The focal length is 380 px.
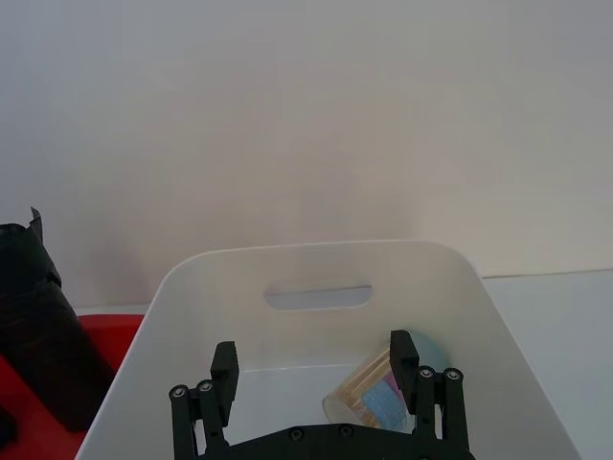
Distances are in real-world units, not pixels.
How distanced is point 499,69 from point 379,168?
0.109 meters

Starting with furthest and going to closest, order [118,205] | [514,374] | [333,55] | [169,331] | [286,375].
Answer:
[118,205] → [286,375] → [333,55] → [169,331] → [514,374]

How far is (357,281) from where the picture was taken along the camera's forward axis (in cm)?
27.8

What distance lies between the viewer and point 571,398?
0.923 feet

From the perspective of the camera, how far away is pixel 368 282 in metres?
0.278

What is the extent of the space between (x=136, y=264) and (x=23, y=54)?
0.194 m

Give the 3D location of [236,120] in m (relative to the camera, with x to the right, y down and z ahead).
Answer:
(-0.052, -0.084, 0.286)

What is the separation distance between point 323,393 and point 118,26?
299 mm

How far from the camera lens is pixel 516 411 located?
7.35 inches

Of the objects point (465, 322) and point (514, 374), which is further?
point (465, 322)

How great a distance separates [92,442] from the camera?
161mm

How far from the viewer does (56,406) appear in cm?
26.3

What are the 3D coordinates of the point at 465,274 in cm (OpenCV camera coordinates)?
(10.4, 2.9, 24.3)

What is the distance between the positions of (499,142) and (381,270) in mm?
143

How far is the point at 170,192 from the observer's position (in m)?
0.323

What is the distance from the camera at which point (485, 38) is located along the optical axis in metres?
0.253

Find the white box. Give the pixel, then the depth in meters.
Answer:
(316,279), 0.275 meters

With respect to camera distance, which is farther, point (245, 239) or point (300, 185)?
point (245, 239)
